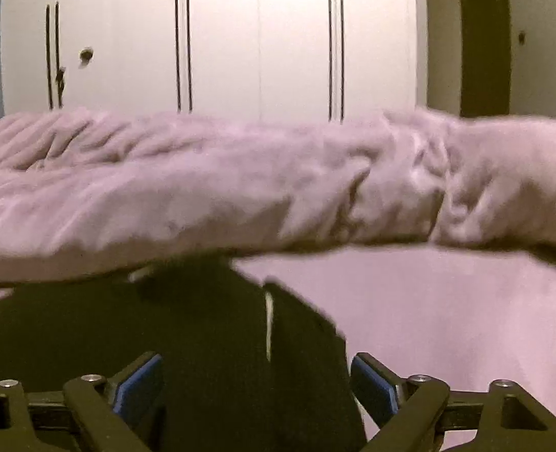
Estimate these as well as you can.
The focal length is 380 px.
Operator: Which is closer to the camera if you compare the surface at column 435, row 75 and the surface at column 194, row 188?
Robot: The surface at column 194, row 188
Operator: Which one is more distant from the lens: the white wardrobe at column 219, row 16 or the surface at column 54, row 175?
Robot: The white wardrobe at column 219, row 16
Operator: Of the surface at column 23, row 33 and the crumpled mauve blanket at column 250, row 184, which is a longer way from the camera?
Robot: The surface at column 23, row 33
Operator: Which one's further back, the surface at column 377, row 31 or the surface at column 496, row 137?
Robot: The surface at column 377, row 31
